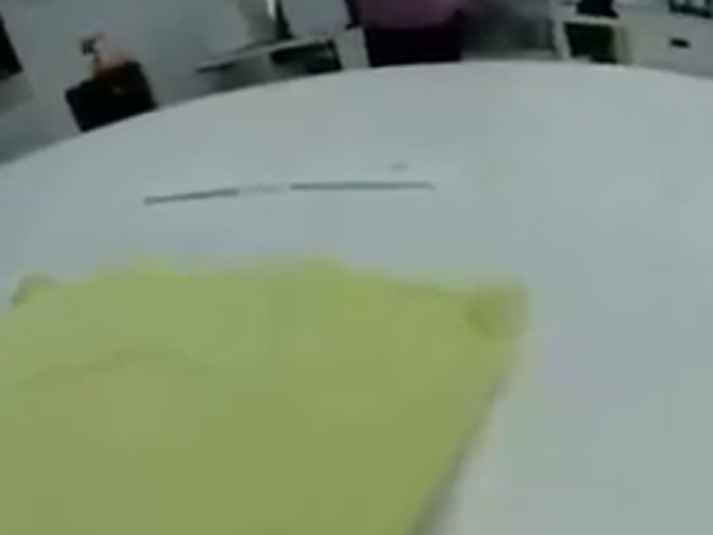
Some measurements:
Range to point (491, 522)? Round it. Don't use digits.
Fifteen centimetres.
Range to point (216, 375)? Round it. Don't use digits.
Twenty-two centimetres.
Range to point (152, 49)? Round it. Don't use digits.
Two hundred seventy-seven centimetres.
